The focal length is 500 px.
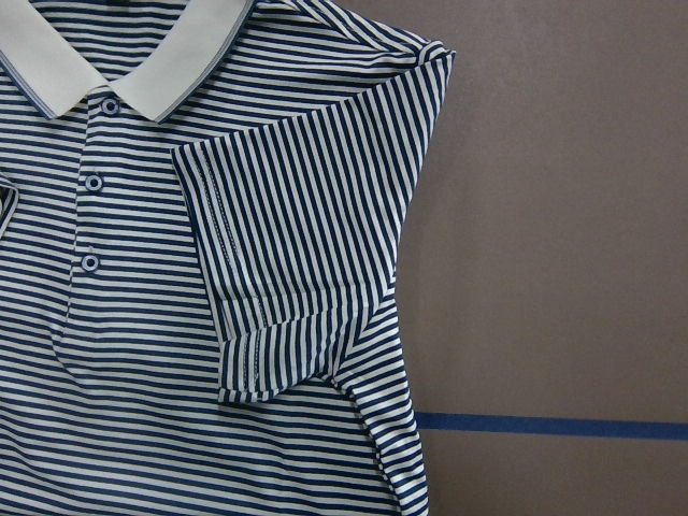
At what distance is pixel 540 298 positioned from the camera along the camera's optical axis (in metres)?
0.295

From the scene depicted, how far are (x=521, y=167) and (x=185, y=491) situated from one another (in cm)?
28.2

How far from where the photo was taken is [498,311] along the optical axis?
0.972 ft

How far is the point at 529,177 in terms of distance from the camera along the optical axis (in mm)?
300

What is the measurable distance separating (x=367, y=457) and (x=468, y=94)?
0.228 meters

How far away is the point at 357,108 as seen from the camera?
30.8 cm

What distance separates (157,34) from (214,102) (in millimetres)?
59

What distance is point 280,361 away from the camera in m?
0.288

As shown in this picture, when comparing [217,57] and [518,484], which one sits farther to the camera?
[217,57]

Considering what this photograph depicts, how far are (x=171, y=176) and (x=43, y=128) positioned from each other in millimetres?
91

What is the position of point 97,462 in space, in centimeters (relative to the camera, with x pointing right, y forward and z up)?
(-15.1, 30.2, -12.6)

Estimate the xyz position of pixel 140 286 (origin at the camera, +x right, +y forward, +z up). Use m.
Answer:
(-0.127, 0.308, -0.019)

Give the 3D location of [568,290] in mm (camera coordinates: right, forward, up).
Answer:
(132, 294, -20)

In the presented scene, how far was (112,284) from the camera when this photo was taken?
1.012 ft

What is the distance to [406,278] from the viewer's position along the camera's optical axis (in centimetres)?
30.3

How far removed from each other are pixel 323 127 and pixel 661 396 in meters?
0.255

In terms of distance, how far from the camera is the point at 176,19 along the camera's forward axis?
31.8cm

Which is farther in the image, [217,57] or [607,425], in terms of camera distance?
[217,57]

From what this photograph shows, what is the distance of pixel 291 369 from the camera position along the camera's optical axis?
28.9 cm

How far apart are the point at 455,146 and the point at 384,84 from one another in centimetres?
5.7
